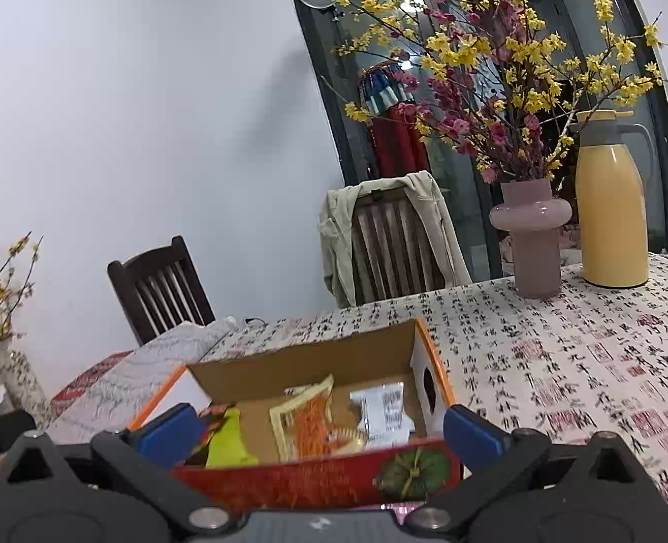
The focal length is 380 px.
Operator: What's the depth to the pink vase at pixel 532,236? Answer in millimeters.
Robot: 559 millimetres
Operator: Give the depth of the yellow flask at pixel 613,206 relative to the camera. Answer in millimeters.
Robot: 502 millimetres
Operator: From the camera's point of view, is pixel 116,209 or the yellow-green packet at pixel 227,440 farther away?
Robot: Pixel 116,209
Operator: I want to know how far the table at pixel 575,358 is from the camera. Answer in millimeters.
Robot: 381 millimetres
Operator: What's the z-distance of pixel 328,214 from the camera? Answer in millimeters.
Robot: 1472 millimetres
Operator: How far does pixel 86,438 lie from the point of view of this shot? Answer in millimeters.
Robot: 443 millimetres
